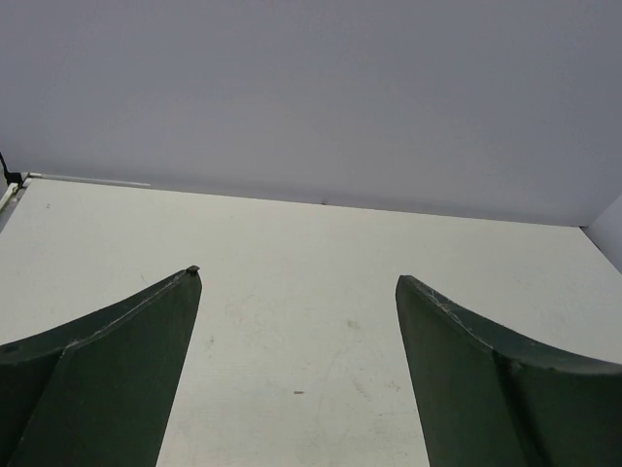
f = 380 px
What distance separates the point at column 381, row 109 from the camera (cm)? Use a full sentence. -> The point at column 381, row 109 has a depth from the camera of 62.8 cm.
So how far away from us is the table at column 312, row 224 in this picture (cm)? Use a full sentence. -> The table at column 312, row 224 is at a depth of 67.6 cm.
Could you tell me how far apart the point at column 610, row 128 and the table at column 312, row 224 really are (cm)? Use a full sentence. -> In the real scene, the point at column 610, row 128 and the table at column 312, row 224 are separated by 58.9 cm, point to point.
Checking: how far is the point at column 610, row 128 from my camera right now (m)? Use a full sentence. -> The estimated depth of the point at column 610, row 128 from the camera is 0.707 m.
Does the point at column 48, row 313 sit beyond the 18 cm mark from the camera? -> Yes
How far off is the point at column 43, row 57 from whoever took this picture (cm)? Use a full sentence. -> The point at column 43, row 57 lies at roughly 51.4 cm from the camera.
